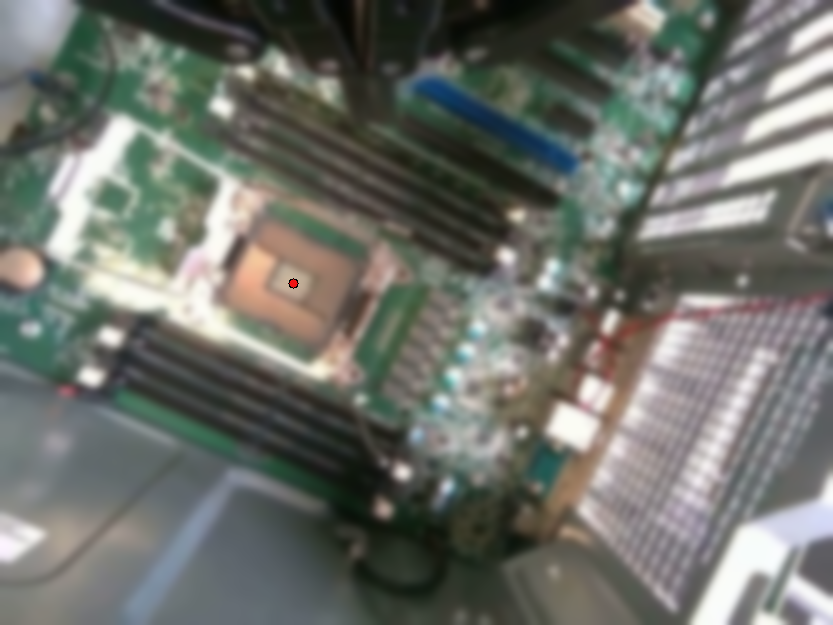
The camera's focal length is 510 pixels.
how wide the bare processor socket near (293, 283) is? 0.060 m
